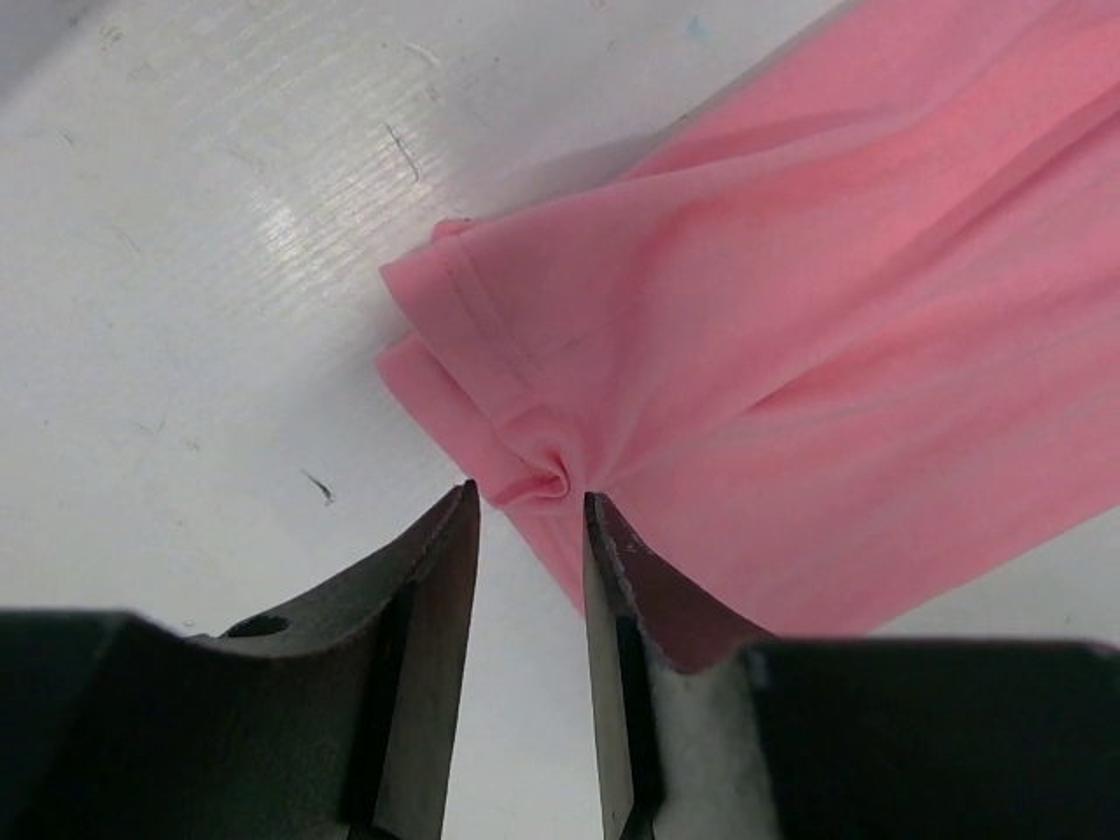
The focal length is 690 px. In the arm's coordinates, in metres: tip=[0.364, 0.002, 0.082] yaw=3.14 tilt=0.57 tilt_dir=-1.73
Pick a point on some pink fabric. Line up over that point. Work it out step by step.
Pink fabric: at (823, 340)
Where the gripper would land: (520, 421)
Offset right in the image: about 0.095 m
Offset up in the image: about 0.022 m
Image right, in the arm's axes = (cos(yaw), sin(yaw)) = (cos(3.14), sin(3.14)) = (-1.000, 0.002)
Image up, in the arm's axes = (-sin(yaw), cos(yaw)) = (-0.002, -1.000)
Move = offset right * image right + offset up * image up = 0.095 * (-1.000, 0.002) + 0.022 * (-0.002, -1.000) = (-0.095, -0.022) m
Goal = tip + move = (0.364, 0.002) + (-0.095, -0.022) = (0.269, -0.020) m
Length of the move = sqrt((-0.095)^2 + (-0.022)^2) = 0.098 m
Lined up to begin with (within 0.02 m)? 0.098 >= 0.02, so no
